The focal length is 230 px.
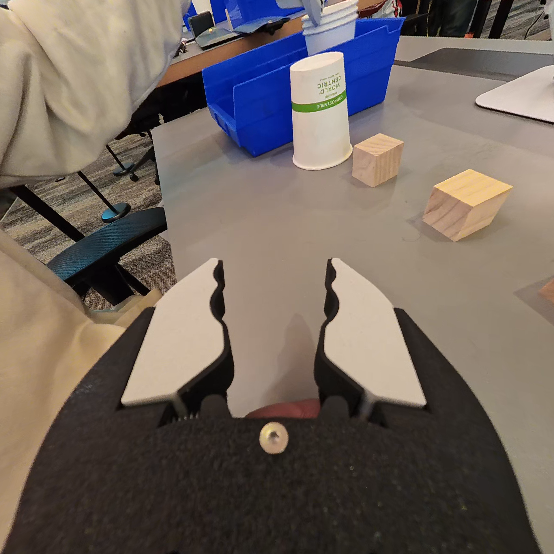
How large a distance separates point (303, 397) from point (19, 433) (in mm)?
232

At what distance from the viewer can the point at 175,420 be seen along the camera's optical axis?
0.063 metres

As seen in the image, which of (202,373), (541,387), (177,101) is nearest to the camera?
(202,373)

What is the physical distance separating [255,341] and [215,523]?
156mm

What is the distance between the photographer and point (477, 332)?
0.162 metres

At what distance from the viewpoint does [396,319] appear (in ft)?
0.280

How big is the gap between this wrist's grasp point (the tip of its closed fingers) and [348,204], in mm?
174

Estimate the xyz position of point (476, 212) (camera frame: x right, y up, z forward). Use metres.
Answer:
(0.162, 0.053, 0.189)

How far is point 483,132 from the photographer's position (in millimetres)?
303

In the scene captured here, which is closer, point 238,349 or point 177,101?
point 238,349

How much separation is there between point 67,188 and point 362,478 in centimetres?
358.8

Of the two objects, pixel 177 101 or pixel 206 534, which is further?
pixel 177 101

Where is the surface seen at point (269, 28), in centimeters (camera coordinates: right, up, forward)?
(-1.9, 59.5, 55.5)

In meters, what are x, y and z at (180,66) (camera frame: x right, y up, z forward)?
(-0.248, 0.542, 0.598)

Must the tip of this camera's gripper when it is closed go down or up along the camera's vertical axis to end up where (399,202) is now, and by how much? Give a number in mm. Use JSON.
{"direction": "up", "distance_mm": 73}

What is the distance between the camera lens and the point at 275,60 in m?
0.473

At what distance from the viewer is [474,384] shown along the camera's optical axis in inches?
5.70

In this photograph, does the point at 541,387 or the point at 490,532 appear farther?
the point at 541,387

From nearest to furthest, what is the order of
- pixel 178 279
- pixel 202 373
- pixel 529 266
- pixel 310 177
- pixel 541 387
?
pixel 202 373, pixel 541 387, pixel 529 266, pixel 178 279, pixel 310 177

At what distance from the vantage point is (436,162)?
0.286m

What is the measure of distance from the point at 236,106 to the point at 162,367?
1.228 feet

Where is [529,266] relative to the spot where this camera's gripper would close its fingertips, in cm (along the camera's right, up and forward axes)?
(19.9, -0.1, 3.9)

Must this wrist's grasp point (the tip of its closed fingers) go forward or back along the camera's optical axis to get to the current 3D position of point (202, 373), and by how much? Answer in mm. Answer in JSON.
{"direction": "back", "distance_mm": 78}

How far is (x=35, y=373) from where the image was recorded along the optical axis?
221mm

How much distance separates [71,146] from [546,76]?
2.263 ft

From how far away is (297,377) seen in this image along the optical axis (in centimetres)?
17.0

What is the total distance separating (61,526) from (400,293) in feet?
0.683
